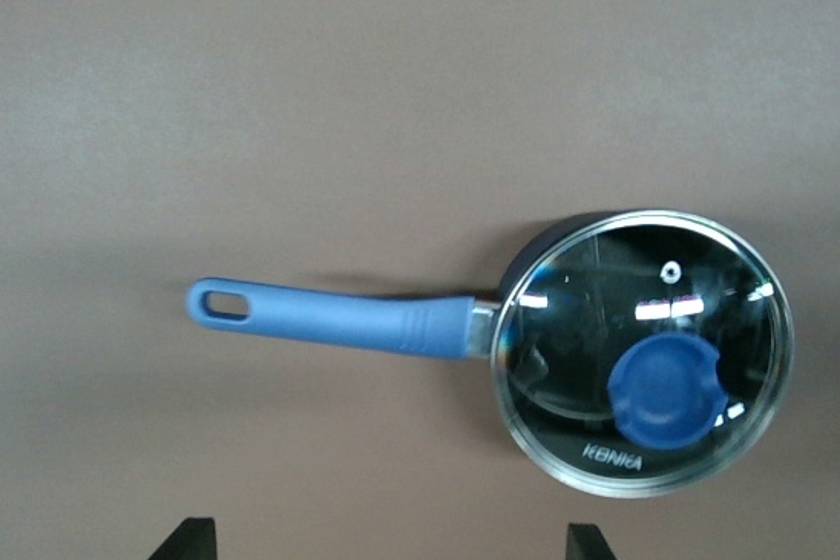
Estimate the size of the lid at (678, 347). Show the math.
True size ≈ 16.6 cm
Edges: (495, 375), (790, 331)
Apparent size = sqrt((790 - 495)^2 + (375 - 331)^2) = 298 px
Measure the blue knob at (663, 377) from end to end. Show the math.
True size ≈ 6.1 cm
Edges: (655, 334), (678, 447)
Apparent size = sqrt((678 - 655)^2 + (447 - 334)^2) = 115 px
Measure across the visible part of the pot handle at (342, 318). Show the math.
True size ≈ 15.9 cm
Edges: (188, 307), (469, 328)
Apparent size = sqrt((469 - 188)^2 + (328 - 307)^2) = 282 px
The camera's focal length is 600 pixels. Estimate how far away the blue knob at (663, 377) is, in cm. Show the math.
Depth = focal length * true size / apparent size = 600 * 6.1 / 115 = 31.8 cm
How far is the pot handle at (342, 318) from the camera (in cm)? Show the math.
Depth = focal length * true size / apparent size = 600 * 15.9 / 282 = 33.8 cm
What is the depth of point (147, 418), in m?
0.453
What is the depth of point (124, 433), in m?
0.457
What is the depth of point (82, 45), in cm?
38.4
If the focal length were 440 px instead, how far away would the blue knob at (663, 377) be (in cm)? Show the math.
Depth = focal length * true size / apparent size = 440 * 6.1 / 115 = 23.3 cm
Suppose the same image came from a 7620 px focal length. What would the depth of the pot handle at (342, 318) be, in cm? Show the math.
Depth = focal length * true size / apparent size = 7620 * 15.9 / 282 = 429.6 cm
